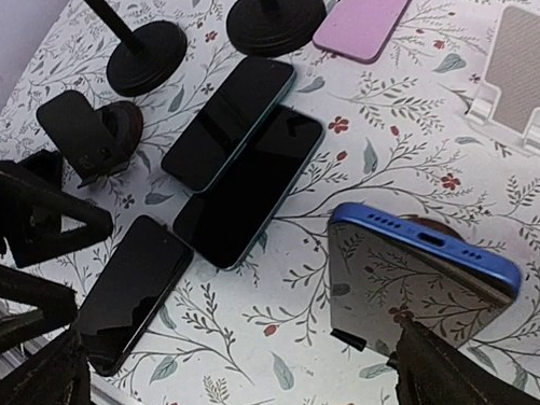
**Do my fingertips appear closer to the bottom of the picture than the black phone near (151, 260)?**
Yes.

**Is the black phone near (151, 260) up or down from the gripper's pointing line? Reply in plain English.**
You'd move down.

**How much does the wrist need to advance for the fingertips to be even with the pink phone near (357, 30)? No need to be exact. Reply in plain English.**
Around 289 millimeters forward.

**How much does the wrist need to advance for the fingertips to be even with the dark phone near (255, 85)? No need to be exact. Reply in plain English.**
Around 272 millimeters forward.

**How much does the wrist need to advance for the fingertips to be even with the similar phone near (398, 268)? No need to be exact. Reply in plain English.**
Around 25 millimeters forward.

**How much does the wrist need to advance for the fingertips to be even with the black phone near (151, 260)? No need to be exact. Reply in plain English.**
Around 179 millimeters forward.

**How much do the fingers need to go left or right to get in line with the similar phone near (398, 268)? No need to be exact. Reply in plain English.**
About 54 millimeters right, I think.

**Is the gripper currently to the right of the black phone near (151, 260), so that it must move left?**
Yes.

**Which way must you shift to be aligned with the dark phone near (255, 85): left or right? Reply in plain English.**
It's right for the dark phone near (255, 85).

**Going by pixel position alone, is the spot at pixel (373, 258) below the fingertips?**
No.

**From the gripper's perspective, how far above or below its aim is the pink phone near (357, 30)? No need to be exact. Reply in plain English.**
Approximately 64 millimeters up.

